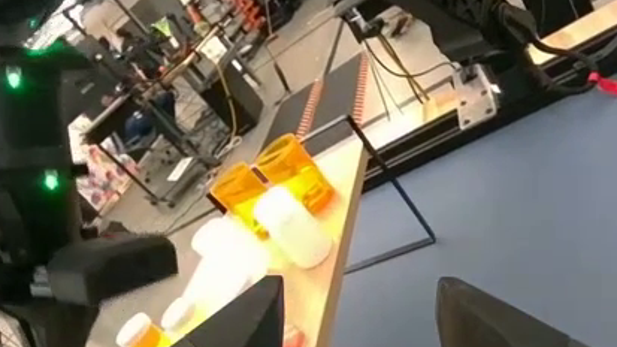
- Could you estimate how far the spot at pixel (312, 308) is from the camera?
[A] 32.6 cm
[B] 68.3 cm
[C] 47.2 cm
- [A]
- Taking depth into account, what's the distance between the spot at pixel (320, 326) and the spot at pixel (611, 198)?
[A] 45.4 cm
[B] 68.4 cm
[C] 103.2 cm
[D] 30.1 cm
- [D]
- distance from camera to the spot at pixel (38, 274)?
[A] 13.7 cm
[B] 6.6 cm
[C] 28.3 cm
- [C]
